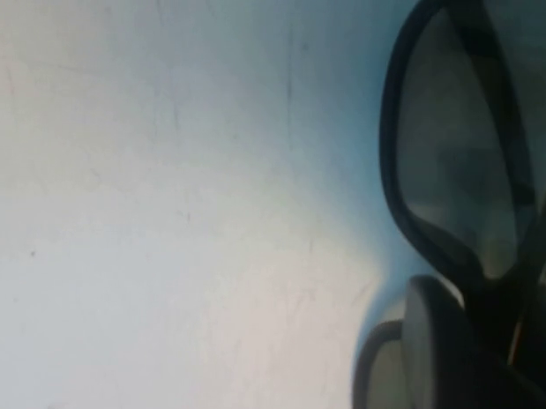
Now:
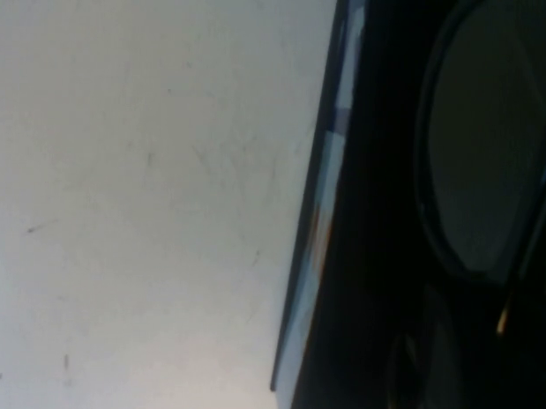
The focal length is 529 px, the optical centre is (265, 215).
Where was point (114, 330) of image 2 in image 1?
out of view
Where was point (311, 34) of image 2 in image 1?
out of view
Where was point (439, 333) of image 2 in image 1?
on the gripper
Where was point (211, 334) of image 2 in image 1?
out of view
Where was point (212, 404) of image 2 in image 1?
out of view
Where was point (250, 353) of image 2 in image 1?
out of view
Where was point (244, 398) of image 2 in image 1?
out of view
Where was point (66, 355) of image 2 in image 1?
out of view
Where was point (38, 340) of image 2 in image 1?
out of view
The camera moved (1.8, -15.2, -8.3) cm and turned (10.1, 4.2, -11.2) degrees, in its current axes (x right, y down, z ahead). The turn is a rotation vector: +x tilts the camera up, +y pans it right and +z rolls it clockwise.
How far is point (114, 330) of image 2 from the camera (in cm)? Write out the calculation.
Same point in image 1: out of view, so can't triangulate
Estimated depth ≈ 18.1 cm
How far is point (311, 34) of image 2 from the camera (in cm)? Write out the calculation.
Same point in image 1: out of view, so can't triangulate
Estimated depth ≈ 16.8 cm
